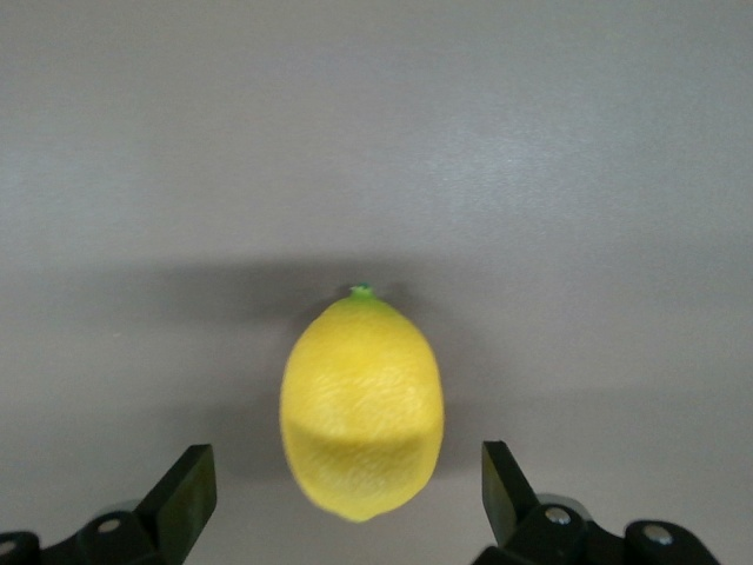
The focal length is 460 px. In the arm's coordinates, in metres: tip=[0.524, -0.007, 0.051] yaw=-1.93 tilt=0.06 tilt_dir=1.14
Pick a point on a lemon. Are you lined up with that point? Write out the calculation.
Lemon: pixel (362, 406)
Spot straight below the gripper: (349, 450)
Gap right in the picture ≈ 0.005 m
Gap up in the picture ≈ 0.018 m
Picture right, in the arm's axes = (cos(yaw), sin(yaw)) = (cos(-1.93), sin(-1.93)) = (-0.352, -0.936)
Picture up, in the arm's axes = (-sin(yaw), cos(yaw)) = (0.936, -0.352)
Move = gap right * picture right + gap up * picture up = 0.005 * (-0.352, -0.936) + 0.018 * (0.936, -0.352) = (0.015, -0.011) m
Target = tip + move = (0.524, -0.007) + (0.015, -0.011) = (0.539, -0.018) m
Distance to move = sqrt(0.015^2 + (-0.011)^2) = 0.019 m
Lined up (within 0.02 m)? 0.019 < 0.02, so yes
